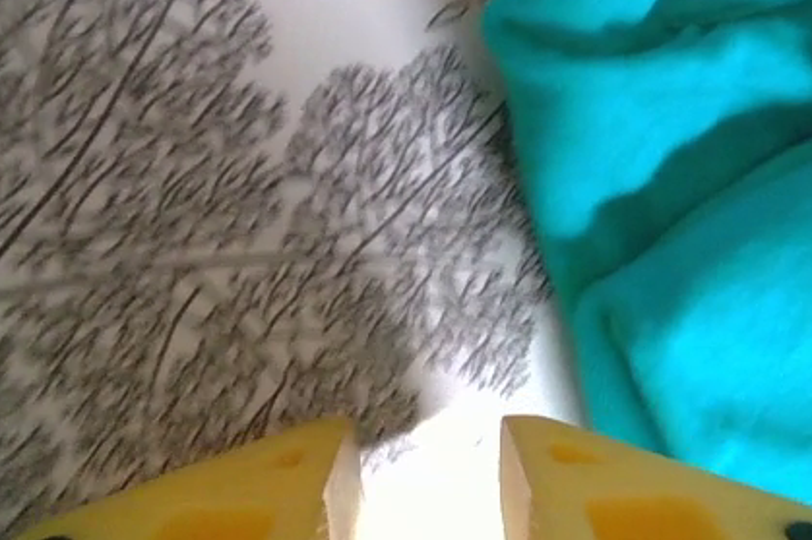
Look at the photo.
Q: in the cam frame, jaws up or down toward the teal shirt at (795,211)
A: up
